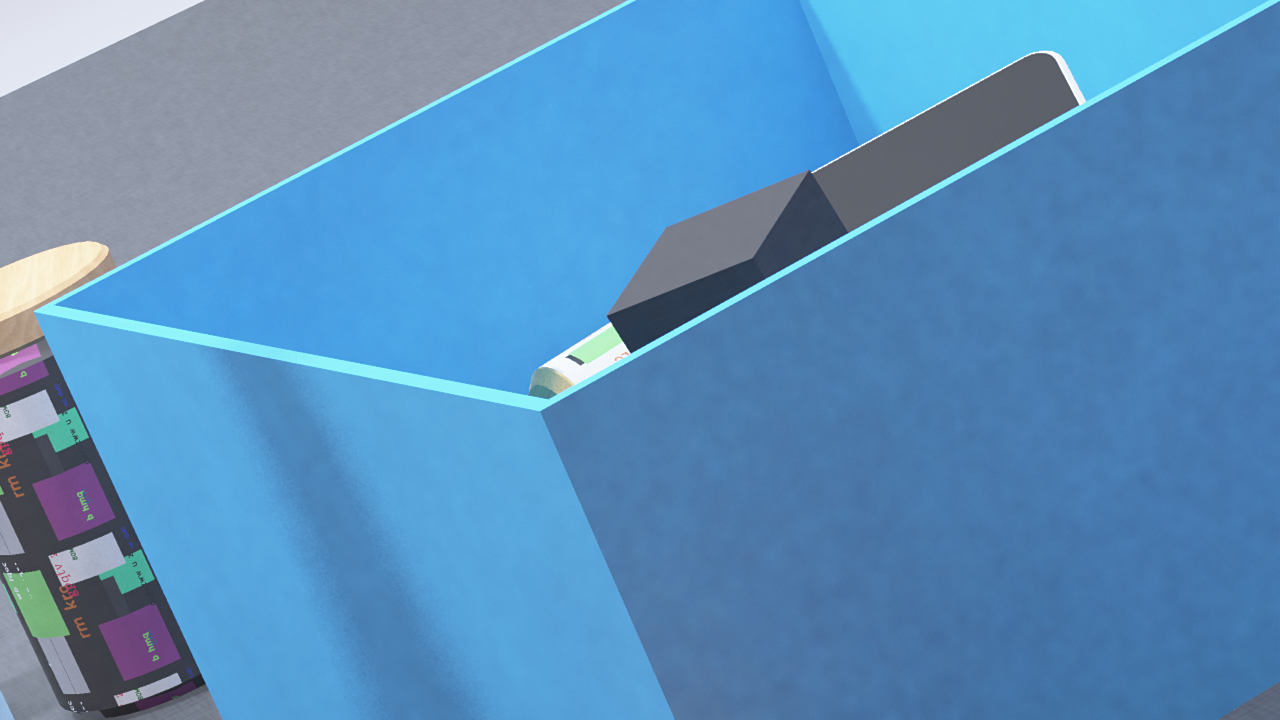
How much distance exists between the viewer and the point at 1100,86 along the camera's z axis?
157.8cm

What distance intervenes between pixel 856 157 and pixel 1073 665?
210mm

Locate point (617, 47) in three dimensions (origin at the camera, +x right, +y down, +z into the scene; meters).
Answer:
(-0.008, -0.107, 1.707)

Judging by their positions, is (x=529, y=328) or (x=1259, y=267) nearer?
(x=1259, y=267)

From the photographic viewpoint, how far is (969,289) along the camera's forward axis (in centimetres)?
132.1

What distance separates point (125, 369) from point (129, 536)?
19.2 cm

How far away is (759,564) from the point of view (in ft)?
4.264

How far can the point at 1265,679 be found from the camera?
4.494ft

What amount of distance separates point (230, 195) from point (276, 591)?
1.026m

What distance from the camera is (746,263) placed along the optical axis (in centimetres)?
135.4

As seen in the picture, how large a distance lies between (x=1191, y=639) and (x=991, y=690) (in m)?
0.063

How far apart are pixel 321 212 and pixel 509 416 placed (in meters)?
0.386

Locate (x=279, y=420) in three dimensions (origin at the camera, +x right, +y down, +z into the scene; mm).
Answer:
(-105, 18, 1459)

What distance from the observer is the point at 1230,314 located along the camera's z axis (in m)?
1.356

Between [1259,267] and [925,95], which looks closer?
[1259,267]

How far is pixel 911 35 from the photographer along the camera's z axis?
1.674 metres

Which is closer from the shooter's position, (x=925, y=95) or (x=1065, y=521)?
(x=1065, y=521)

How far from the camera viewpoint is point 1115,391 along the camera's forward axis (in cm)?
134.2

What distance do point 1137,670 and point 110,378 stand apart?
1.289ft

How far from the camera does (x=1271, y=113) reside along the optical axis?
53.44 inches

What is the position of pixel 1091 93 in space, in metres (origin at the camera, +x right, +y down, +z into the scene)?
(0.143, -0.085, 1.585)
